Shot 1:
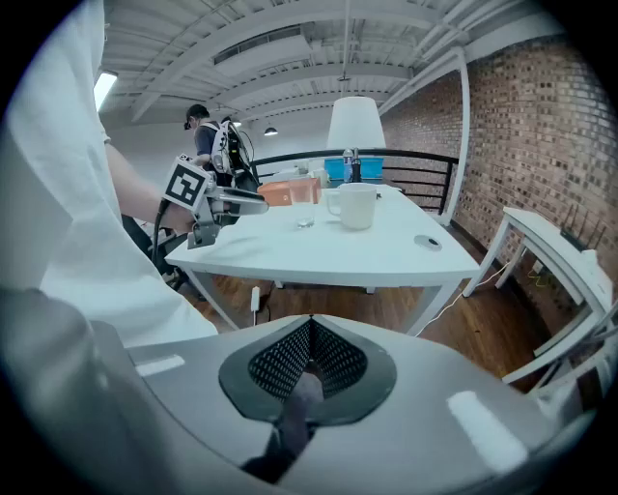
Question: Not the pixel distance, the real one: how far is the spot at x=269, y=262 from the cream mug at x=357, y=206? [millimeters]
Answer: 231

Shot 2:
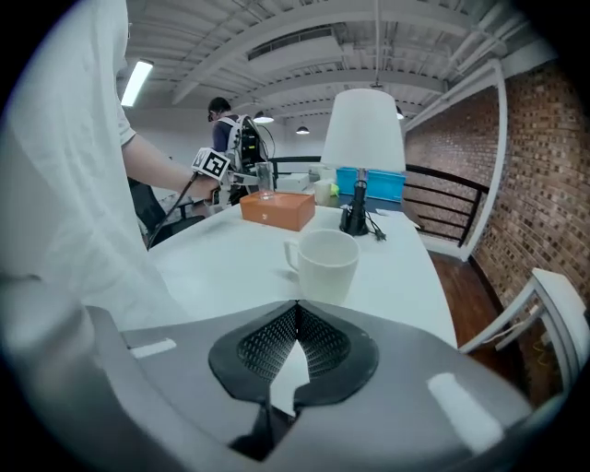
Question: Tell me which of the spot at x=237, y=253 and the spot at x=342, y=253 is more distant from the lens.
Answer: spot at x=237, y=253

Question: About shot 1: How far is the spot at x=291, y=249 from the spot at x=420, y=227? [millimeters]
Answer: 341

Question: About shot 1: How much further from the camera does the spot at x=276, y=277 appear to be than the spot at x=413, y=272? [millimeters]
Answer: 57

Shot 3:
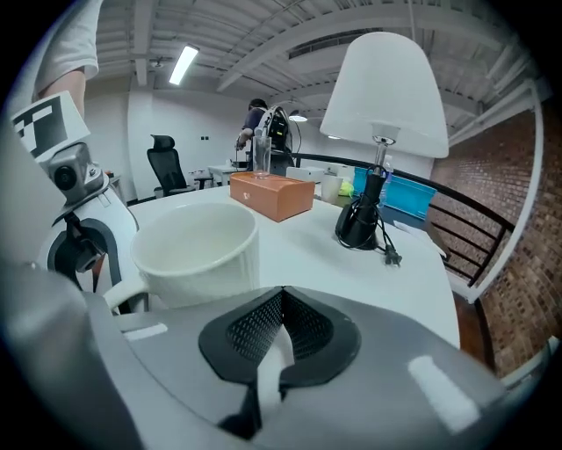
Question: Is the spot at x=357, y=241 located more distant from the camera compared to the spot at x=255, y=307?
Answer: Yes.

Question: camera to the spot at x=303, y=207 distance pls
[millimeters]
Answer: 355

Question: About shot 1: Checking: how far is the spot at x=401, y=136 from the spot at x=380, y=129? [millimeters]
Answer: 4058

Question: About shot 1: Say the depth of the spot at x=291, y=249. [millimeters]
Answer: 313

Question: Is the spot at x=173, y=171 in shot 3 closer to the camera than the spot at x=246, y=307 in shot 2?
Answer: No.

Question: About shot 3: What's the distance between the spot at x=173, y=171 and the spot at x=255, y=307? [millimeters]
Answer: 1700

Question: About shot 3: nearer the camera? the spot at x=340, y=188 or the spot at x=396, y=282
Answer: spot at x=396, y=282

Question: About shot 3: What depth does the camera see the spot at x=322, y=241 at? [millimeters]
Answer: 248

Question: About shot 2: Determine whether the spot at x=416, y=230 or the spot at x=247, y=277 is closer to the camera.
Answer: spot at x=247, y=277

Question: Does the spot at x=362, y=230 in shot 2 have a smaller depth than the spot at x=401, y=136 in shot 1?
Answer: Yes.

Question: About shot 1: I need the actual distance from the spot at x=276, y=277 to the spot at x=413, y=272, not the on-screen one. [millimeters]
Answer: 252

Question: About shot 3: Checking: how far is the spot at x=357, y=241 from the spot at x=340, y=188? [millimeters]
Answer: 286

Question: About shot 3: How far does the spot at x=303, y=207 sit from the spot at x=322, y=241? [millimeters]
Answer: 132

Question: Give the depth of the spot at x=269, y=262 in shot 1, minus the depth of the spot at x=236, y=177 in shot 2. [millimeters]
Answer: -105

